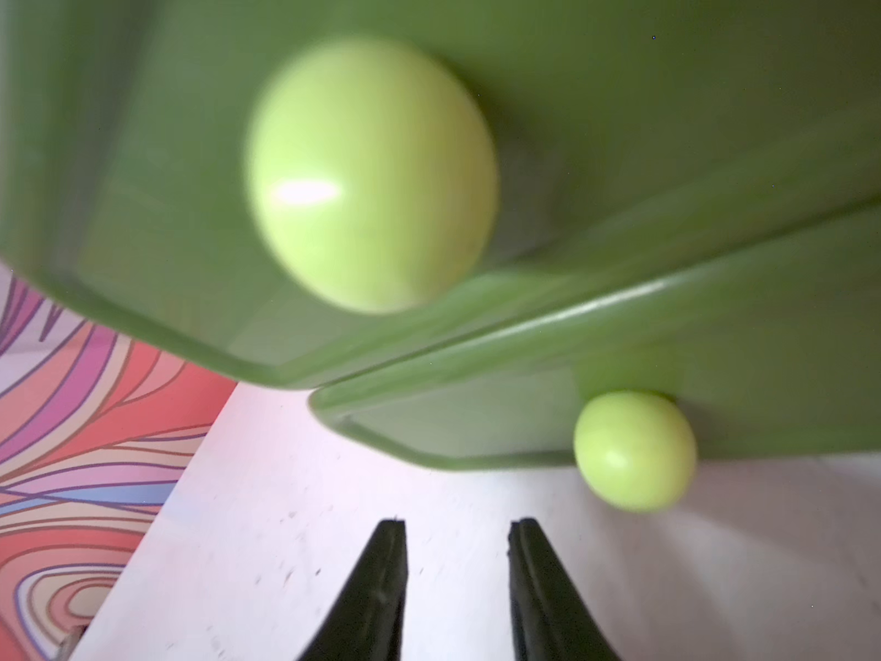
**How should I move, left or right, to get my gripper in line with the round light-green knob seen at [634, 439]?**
Right

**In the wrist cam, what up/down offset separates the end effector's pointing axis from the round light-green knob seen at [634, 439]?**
1.3 in up

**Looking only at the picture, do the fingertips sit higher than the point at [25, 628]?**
Yes

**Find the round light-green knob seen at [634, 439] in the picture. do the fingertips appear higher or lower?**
Lower

